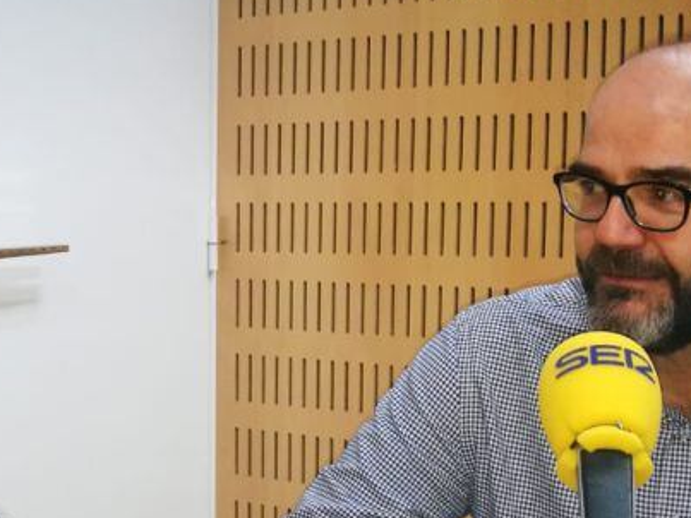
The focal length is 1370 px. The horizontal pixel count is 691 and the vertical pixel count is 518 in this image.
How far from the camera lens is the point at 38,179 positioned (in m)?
3.28

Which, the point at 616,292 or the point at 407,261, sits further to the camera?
the point at 407,261

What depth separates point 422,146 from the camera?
3.62 meters

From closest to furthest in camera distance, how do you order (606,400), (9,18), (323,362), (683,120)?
(606,400) → (683,120) → (9,18) → (323,362)

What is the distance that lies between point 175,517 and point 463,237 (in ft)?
3.71

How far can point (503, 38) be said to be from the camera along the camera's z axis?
138 inches

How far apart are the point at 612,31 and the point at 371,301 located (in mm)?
908

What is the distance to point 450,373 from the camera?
7.02 feet

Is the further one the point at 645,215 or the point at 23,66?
the point at 23,66

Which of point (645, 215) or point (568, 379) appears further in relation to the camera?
point (645, 215)

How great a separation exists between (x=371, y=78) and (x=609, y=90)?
67.2 inches

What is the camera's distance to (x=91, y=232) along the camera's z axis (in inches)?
137

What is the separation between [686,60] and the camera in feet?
6.55

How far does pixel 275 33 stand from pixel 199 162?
0.40 meters

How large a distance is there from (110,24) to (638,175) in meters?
1.92

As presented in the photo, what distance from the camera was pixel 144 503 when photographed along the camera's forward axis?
3711 mm

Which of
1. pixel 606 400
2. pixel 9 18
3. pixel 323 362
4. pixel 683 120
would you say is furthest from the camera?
pixel 323 362

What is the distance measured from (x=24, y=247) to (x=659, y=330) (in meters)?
1.71

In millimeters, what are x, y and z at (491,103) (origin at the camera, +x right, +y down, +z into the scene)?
(356, -383, 3528)

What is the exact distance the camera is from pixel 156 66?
3669 mm

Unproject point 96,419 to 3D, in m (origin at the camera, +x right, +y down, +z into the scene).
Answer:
(-0.64, 0.42, 3.51)

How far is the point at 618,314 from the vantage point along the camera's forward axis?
77.9 inches

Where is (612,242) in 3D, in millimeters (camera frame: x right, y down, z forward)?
(363, -20, 1949)
